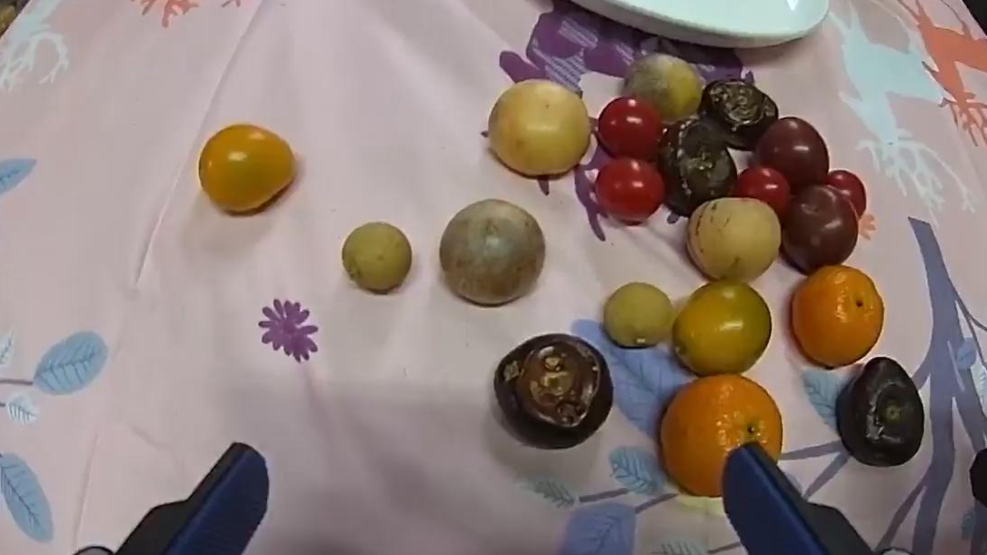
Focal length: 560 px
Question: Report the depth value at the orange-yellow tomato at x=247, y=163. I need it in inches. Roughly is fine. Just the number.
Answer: 8

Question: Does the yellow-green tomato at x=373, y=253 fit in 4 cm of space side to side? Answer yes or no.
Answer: yes

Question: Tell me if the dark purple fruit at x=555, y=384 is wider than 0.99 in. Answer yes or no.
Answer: yes

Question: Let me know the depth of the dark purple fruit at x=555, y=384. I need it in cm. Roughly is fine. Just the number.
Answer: 19

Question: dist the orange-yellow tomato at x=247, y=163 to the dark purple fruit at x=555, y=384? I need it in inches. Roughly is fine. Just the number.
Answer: 6

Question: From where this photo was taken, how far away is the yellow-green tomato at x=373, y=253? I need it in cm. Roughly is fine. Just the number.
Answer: 21

